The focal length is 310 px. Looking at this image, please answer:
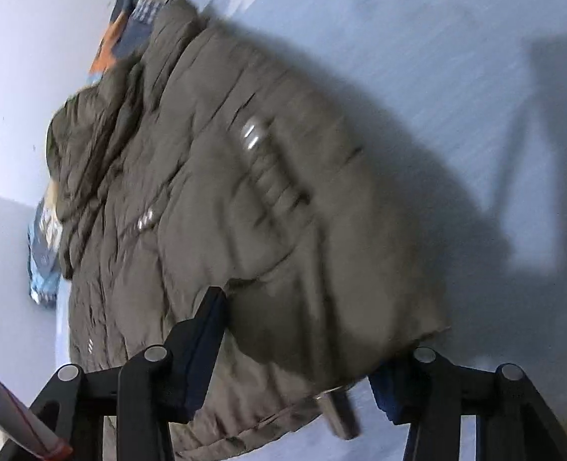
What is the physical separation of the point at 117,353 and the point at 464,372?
9.47 inches

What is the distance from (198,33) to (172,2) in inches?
5.47

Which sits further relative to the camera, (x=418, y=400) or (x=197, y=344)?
(x=197, y=344)

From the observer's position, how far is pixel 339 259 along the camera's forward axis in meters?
0.093

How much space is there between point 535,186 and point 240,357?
0.123 m

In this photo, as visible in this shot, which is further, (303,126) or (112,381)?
(303,126)

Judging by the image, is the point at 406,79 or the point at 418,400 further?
the point at 406,79

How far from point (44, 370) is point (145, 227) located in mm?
1162

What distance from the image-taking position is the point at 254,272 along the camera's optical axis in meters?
0.113

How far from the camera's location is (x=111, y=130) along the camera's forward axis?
0.317m

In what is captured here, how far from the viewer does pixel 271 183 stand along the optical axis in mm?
116

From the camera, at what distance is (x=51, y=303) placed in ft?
3.259

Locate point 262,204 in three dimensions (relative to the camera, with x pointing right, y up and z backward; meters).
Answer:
(-0.008, 0.010, -0.117)

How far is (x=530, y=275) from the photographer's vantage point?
0.241 feet

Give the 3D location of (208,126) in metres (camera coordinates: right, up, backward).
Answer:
(-0.042, 0.058, -0.162)

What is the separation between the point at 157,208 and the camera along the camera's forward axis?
19.6 cm

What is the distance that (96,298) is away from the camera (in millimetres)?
290

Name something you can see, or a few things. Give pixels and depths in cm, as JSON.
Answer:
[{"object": "jacket", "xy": [216, 194], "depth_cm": 13.8}]
